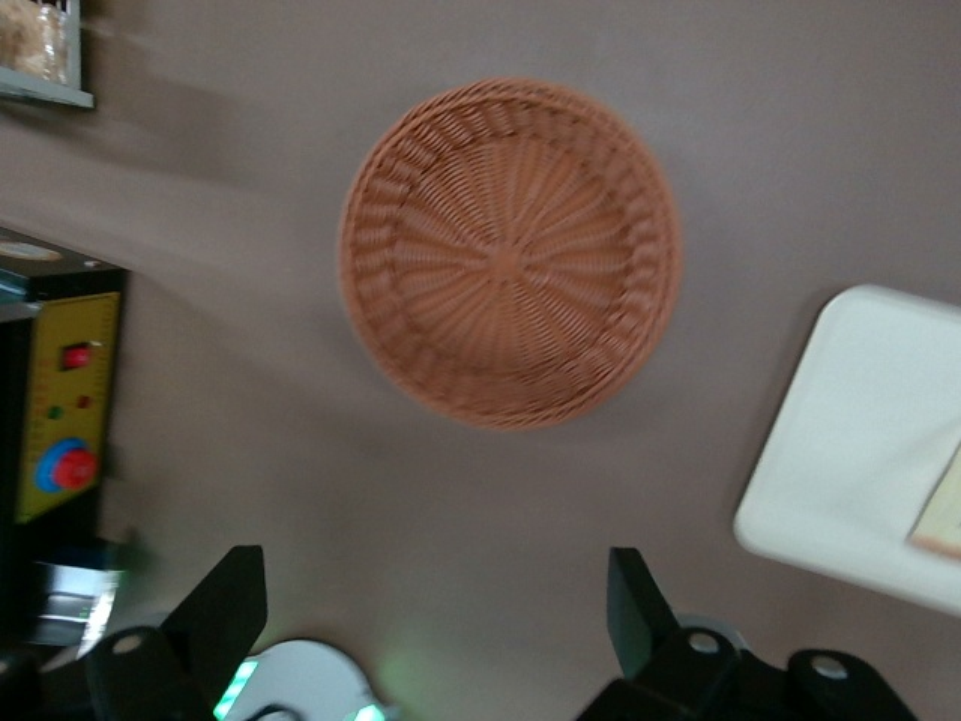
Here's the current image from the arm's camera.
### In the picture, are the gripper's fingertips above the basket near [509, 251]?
no

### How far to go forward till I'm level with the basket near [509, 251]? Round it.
39 cm

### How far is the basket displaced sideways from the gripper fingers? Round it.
right: 4 cm

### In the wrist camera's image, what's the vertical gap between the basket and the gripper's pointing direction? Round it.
up: 10 cm

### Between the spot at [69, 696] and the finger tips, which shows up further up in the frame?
the finger tips

